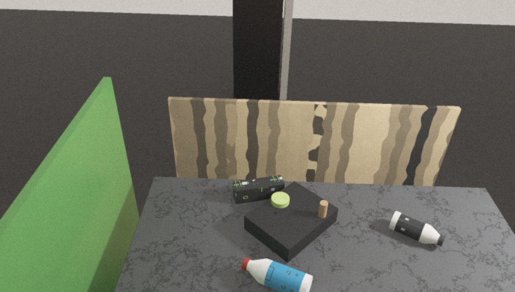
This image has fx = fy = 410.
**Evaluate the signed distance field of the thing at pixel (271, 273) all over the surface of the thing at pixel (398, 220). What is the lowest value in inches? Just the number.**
11.6

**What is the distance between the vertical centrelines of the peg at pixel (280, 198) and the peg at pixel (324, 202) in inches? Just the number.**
4.9

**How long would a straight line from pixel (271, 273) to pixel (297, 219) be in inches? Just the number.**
7.7

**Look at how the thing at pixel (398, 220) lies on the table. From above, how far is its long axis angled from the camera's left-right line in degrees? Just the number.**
34

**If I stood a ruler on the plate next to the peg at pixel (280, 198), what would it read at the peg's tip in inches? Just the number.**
0.6

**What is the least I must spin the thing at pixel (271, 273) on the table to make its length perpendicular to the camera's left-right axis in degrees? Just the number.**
67

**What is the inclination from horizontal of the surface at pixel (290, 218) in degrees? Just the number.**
0

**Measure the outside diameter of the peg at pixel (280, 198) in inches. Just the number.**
2.0

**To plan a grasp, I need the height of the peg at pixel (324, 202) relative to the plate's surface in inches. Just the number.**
1.8

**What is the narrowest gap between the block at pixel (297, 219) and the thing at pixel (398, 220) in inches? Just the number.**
5.6

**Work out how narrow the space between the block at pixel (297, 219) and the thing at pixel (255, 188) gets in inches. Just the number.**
0.3

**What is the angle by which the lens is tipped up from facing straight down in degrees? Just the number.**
54

